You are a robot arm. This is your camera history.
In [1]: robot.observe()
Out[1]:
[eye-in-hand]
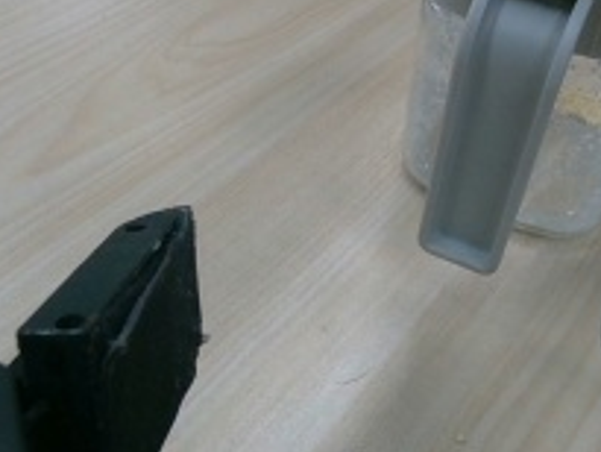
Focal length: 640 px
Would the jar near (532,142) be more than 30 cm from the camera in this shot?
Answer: no
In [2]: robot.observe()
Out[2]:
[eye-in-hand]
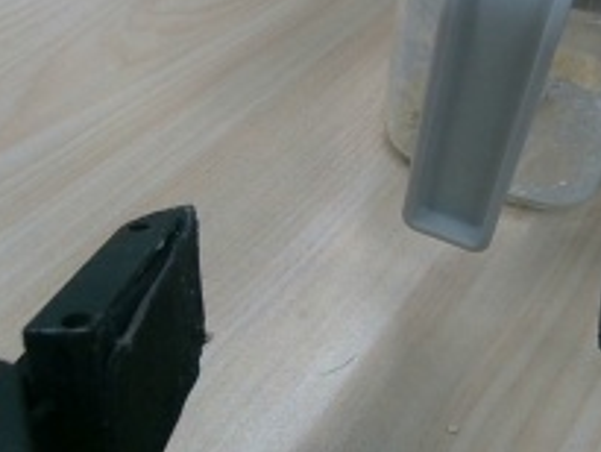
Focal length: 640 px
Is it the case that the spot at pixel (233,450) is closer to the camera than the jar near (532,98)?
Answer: no
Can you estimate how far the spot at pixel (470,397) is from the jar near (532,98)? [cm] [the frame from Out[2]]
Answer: approx. 7.3 cm
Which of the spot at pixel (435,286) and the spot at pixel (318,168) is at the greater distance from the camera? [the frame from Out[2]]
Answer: the spot at pixel (318,168)
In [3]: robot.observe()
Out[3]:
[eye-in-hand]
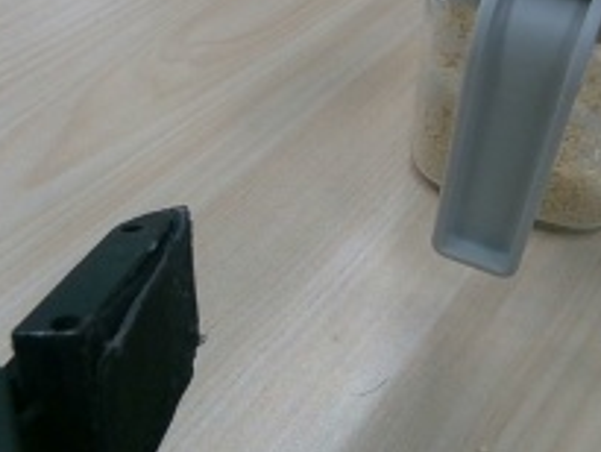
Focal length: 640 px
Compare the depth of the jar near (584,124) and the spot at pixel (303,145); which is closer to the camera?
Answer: the jar near (584,124)
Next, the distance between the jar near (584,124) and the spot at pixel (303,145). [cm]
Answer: approx. 9.6 cm
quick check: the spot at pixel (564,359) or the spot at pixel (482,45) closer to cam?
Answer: the spot at pixel (482,45)
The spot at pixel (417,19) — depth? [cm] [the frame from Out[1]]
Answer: approx. 28.0 cm
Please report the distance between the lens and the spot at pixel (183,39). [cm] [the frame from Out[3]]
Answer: approx. 26.2 cm
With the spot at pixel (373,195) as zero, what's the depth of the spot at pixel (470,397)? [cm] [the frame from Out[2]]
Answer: approx. -4.0 cm
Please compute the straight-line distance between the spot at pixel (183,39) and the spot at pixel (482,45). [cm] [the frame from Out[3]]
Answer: approx. 16.9 cm
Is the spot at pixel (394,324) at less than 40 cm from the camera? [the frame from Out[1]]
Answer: yes
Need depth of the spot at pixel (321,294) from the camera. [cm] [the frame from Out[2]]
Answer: approx. 16.9 cm
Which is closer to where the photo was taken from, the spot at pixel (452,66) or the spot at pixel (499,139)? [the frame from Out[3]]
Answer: the spot at pixel (499,139)
